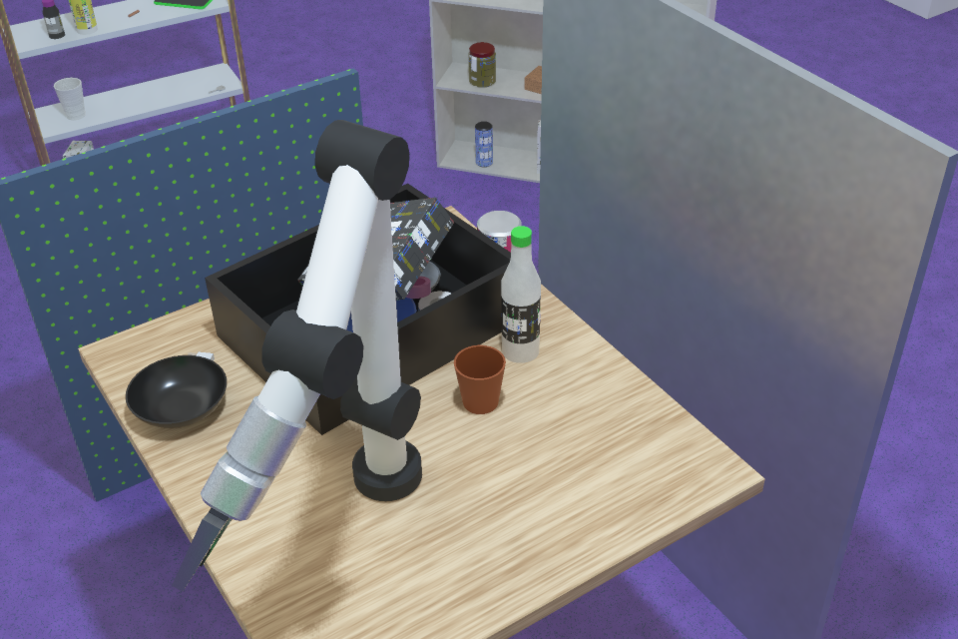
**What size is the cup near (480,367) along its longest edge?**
0.10 metres

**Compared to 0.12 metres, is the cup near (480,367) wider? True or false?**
false

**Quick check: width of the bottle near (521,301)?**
0.06 metres

